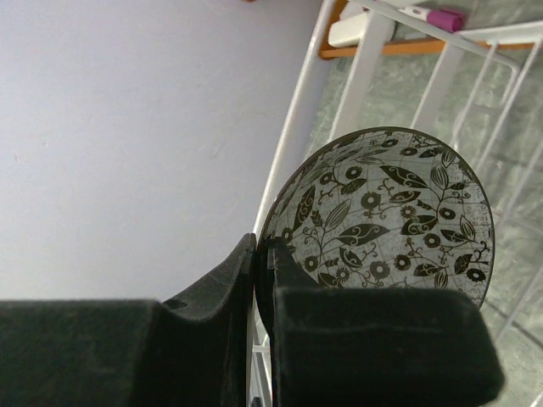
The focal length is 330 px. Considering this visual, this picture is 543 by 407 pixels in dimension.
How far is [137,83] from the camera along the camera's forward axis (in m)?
0.512

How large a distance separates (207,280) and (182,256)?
590 millimetres

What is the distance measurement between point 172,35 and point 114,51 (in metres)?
0.088

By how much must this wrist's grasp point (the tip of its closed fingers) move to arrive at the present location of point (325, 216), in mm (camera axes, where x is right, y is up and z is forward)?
(27, 9, 19)

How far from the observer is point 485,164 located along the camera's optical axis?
0.226 meters

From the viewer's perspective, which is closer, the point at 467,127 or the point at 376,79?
the point at 467,127

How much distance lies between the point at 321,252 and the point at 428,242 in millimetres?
57

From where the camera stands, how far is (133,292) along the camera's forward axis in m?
0.664

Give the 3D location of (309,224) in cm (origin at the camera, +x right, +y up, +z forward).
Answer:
(1.5, -1.1, 16.6)

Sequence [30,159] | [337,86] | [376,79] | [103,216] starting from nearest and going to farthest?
1. [376,79]
2. [337,86]
3. [30,159]
4. [103,216]

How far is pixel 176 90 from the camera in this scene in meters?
0.526

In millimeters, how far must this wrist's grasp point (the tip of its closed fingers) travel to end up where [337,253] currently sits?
42

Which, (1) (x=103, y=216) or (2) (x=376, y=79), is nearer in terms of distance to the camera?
(2) (x=376, y=79)

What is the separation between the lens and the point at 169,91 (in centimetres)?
52.5

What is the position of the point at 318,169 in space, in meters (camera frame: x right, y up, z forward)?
(0.019, 0.015, 0.159)

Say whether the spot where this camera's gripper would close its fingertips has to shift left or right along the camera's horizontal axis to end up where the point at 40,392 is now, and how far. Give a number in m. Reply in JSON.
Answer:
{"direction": "left", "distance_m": 0.017}

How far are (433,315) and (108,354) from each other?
3.1cm

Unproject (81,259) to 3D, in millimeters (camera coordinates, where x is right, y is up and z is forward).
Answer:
(-366, -109, 615)

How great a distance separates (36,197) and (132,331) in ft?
2.150

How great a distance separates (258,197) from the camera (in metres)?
0.628

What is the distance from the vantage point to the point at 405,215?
0.175 metres

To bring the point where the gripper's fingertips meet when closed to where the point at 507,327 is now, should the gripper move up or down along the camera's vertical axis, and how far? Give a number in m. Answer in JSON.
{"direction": "down", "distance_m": 0.057}

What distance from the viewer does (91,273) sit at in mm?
630

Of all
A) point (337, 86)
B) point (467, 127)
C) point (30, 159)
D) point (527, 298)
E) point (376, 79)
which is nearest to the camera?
point (527, 298)

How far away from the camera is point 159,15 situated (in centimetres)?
48.1

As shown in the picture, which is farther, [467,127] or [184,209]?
[184,209]

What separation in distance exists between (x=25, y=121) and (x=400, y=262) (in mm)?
582
